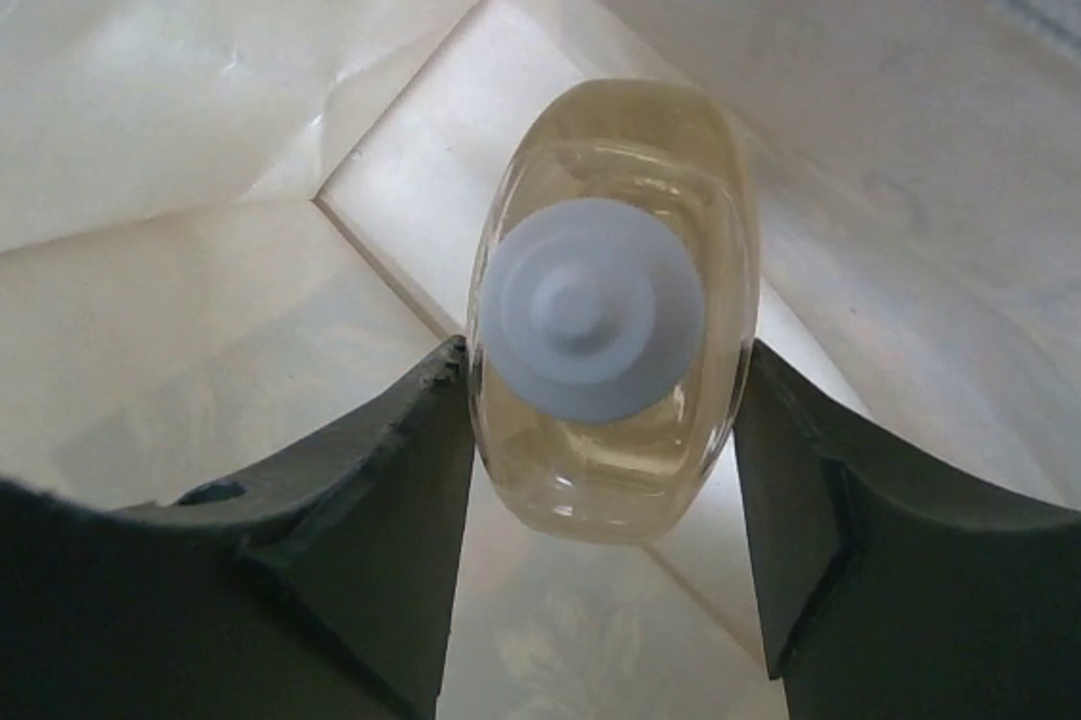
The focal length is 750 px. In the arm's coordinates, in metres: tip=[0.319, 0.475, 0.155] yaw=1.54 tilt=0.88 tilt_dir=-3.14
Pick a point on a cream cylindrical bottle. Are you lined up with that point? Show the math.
Cream cylindrical bottle: pixel (618, 269)
Spot straight below the gripper: (608, 354)
Error right in the picture ≈ 0.003 m
Error up in the picture ≈ 0.018 m
Picture right, in the arm's axes = (cos(yaw), sin(yaw)) = (cos(1.54), sin(1.54)) = (0.031, 1.000)
Picture up, in the arm's axes = (-sin(yaw), cos(yaw)) = (-1.000, 0.031)
Move = error right × picture right + error up × picture up = 0.003 × (0.031, 1.000) + 0.018 × (-1.000, 0.031) = (-0.018, 0.004) m
New position = tip + move = (0.319, 0.475) + (-0.018, 0.004) = (0.301, 0.479) m
Length of the move = √((-0.018)² + 0.004²) = 0.018 m
Lined up (within 0.02 m)? 0.018 < 0.02, so yes
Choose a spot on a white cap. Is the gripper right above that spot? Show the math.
White cap: pixel (594, 299)
Spot straight below the gripper: (608, 354)
Error right in the picture ≈ 0.000 m
Error up in the picture ≈ 0.013 m
Picture right, in the arm's axes = (cos(yaw), sin(yaw)) = (cos(1.54), sin(1.54)) = (0.031, 1.000)
Picture up, in the arm's axes = (-sin(yaw), cos(yaw)) = (-1.000, 0.031)
Move = error right × picture right + error up × picture up = 0.000 × (0.031, 1.000) + 0.013 × (-1.000, 0.031) = (-0.013, 0.000) m
New position = tip + move = (0.319, 0.475) + (-0.013, 0.000) = (0.306, 0.475) m
Length of the move = √((-0.013)² + 0.000²) = 0.013 m
Lined up (within 0.02 m)? 0.013 < 0.02, so yes
